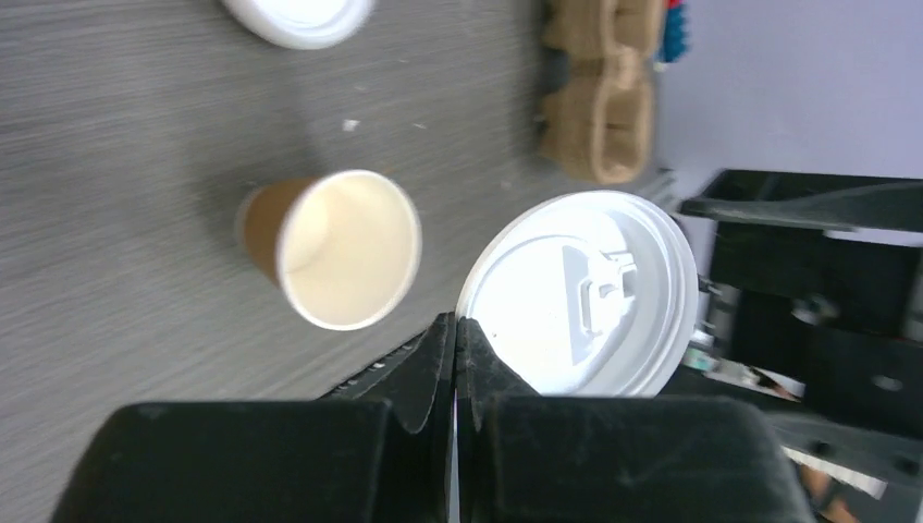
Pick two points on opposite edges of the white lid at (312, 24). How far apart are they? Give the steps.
True span ≈ 6.6 cm
Edge pixels: (243, 24), (361, 24)
Span in pixels = 361 − 243 = 118 px
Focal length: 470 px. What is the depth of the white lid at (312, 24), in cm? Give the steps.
Depth = focal length × true span ÷ span in pixels = 470 × 6.6 ÷ 118 = 26.3 cm
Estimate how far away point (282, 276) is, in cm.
22.9
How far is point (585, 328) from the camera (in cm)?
17.2
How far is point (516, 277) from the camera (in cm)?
15.5
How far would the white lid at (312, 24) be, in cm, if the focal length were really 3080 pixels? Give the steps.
Depth = focal length × true span ÷ span in pixels = 3080 × 6.6 ÷ 118 = 172.3 cm
